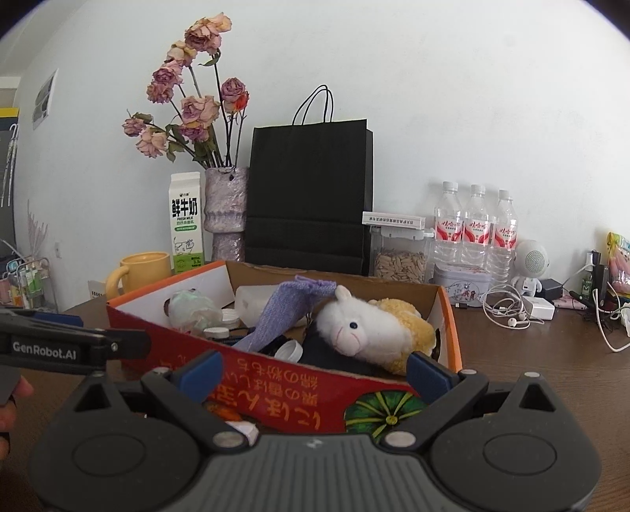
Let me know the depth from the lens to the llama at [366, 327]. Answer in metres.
0.245 metres
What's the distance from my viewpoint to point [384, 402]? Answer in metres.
0.164 metres
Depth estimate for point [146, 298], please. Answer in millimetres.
303 millimetres
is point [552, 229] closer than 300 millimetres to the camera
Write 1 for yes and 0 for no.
0
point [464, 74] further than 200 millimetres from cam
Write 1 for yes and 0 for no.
1
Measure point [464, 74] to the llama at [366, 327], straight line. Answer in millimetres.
633 millimetres
